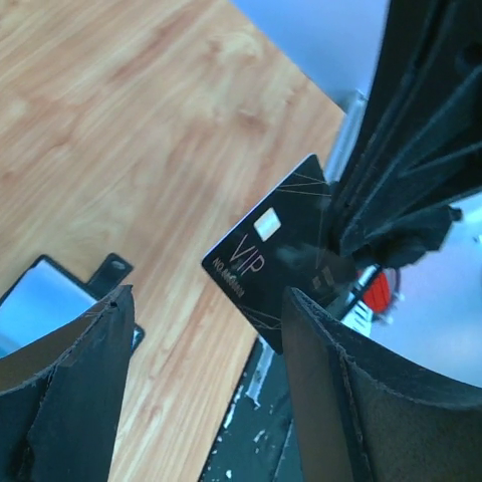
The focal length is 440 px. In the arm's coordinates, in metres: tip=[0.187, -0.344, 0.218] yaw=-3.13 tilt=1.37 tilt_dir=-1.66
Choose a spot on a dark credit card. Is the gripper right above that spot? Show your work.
Dark credit card: pixel (269, 258)
Where the gripper would land: (66, 378)
Gap right in the image ~ 0.018 m
Gap up in the image ~ 0.014 m
Image right, in the arm's axes = (cos(yaw), sin(yaw)) = (cos(-3.13), sin(-3.13)) = (-1.000, -0.012)
Image up, in the arm's axes = (-sin(yaw), cos(yaw)) = (0.012, -1.000)
Move = gap right * image right + gap up * image up = 0.018 * (-1.000, -0.012) + 0.014 * (0.012, -1.000) = (-0.018, -0.014) m
Goal = tip + move = (0.187, -0.344) + (-0.018, -0.014) = (0.169, -0.358) m
Distance to move = sqrt((-0.018)**2 + (-0.014)**2) = 0.023 m
Lined up (within 0.02 m)? 0.023 >= 0.02, so no
